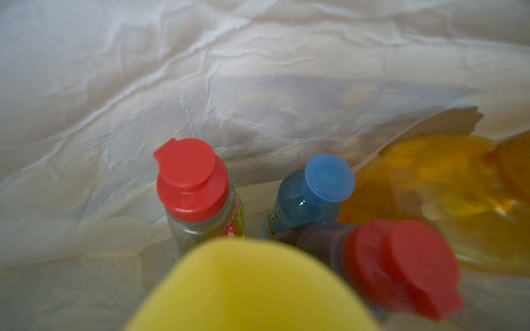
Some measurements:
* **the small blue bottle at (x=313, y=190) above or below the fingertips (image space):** above
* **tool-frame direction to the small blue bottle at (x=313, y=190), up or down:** up
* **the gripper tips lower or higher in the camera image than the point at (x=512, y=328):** higher
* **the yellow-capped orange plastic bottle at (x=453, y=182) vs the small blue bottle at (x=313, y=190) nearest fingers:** the small blue bottle
